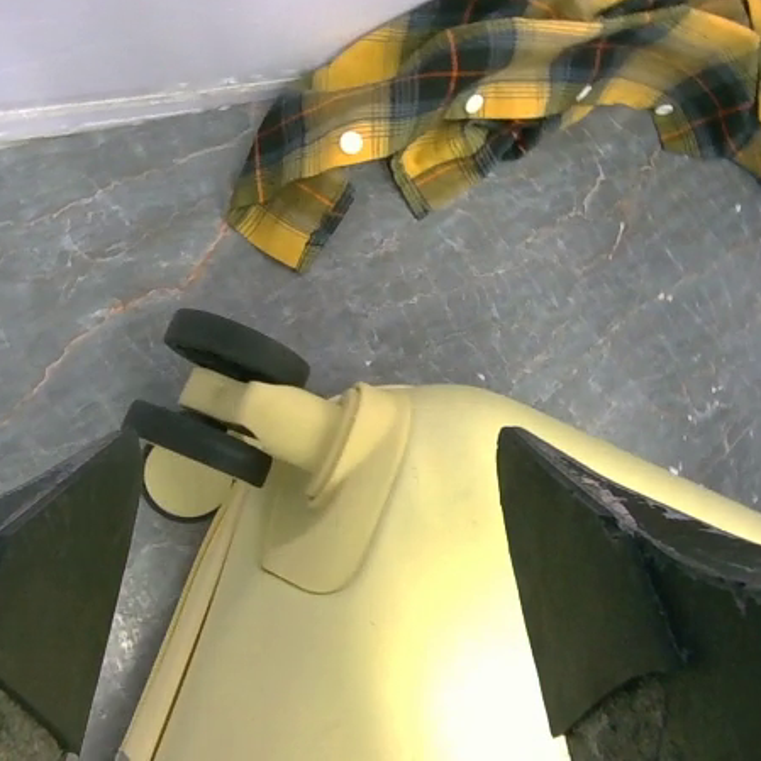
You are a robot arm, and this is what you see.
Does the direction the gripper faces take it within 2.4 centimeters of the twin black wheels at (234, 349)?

no

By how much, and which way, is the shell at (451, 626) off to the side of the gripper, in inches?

right: 1.4

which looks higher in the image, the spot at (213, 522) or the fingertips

the fingertips

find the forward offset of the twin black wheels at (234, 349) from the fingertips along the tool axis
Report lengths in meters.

0.064

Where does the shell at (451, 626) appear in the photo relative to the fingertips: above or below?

below

